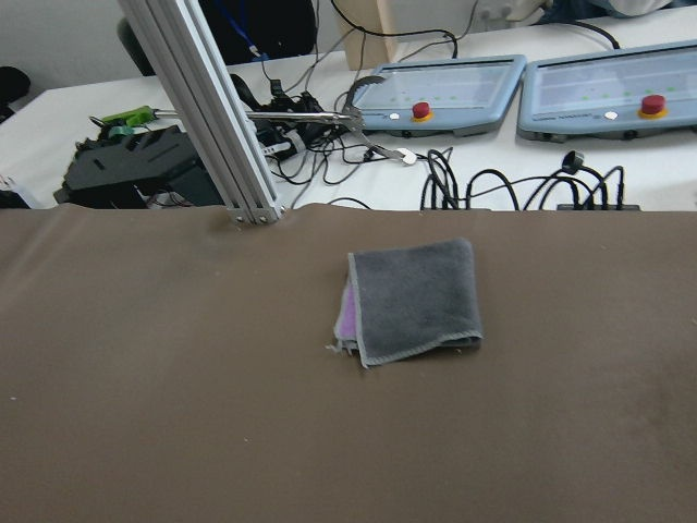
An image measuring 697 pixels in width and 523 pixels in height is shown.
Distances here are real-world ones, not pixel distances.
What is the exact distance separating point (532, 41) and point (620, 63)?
0.208 meters

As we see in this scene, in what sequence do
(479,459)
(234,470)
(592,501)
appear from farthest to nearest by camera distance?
(234,470) > (479,459) > (592,501)

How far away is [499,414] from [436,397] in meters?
0.050

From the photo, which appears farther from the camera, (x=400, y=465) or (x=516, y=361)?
(x=516, y=361)

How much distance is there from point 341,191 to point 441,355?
42.4cm

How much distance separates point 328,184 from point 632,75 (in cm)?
49.2

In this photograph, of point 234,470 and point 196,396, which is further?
point 196,396

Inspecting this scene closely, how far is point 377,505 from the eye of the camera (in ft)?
1.164

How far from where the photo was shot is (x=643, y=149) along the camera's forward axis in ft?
2.198

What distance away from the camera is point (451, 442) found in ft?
1.219

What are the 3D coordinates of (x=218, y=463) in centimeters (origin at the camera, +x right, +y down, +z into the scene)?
(-10.7, 16.5, 40.8)

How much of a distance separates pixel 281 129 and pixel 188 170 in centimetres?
23.1

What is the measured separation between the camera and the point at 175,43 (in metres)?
0.465

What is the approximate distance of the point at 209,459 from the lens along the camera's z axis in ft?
1.354

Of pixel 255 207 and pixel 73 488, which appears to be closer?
pixel 73 488

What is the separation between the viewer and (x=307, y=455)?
39.3 centimetres

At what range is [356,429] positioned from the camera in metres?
0.398

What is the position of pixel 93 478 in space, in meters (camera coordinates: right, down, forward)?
(-0.218, 0.186, 0.427)

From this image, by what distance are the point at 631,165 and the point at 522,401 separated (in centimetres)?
43.0

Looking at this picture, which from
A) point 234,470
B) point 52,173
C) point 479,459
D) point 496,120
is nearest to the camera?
point 479,459

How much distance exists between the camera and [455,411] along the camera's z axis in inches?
15.29

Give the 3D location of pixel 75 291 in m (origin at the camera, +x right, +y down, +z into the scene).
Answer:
(-0.337, 0.039, 0.619)

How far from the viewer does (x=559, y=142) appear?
732 mm
